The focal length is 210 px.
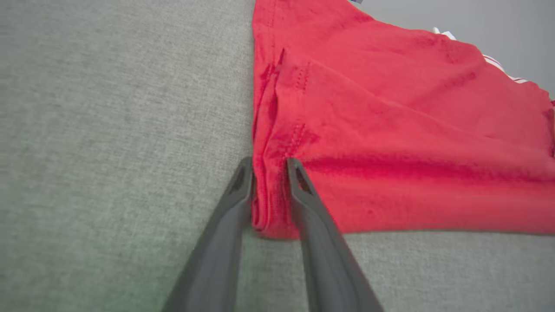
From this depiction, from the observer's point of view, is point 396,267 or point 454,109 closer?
point 396,267

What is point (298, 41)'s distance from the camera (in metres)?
0.170

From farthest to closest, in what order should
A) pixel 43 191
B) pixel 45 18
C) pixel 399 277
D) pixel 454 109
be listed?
pixel 454 109, pixel 45 18, pixel 399 277, pixel 43 191

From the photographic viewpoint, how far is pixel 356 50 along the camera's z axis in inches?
7.54

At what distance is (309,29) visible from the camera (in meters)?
0.182

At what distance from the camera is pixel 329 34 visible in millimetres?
190

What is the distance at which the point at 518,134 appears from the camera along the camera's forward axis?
0.594 ft

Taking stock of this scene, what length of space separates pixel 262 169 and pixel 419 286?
3.66 inches

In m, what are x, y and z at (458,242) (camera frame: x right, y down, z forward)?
(0.100, 0.053, 0.116)

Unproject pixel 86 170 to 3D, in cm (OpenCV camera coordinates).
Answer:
(-7.7, 0.9, 8.4)

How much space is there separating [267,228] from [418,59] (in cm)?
22.6

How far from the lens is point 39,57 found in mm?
104

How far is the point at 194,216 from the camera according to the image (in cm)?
8.7

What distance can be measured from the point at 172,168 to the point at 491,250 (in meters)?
0.181

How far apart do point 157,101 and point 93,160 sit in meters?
0.039

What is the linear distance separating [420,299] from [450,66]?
9.06 inches

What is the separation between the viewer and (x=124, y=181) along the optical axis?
8.6cm

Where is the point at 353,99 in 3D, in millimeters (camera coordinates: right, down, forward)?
(49, -31, 139)

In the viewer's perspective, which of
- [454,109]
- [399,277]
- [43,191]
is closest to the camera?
[43,191]

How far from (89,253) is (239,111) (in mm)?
87

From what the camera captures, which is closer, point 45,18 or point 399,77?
point 45,18

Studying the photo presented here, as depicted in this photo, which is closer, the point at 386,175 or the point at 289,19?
the point at 386,175

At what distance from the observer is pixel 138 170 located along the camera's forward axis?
0.295ft
